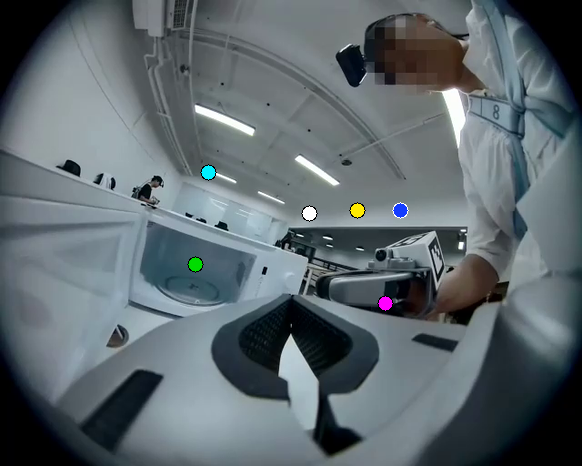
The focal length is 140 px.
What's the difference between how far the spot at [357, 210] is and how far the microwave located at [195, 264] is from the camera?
Approximately 3.33 m.
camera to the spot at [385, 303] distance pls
Approximately 0.11 m.
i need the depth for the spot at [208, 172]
Approximately 4.85 m.
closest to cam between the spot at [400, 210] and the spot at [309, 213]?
The spot at [400, 210].
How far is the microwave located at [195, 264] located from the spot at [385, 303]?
Approximately 0.61 m.
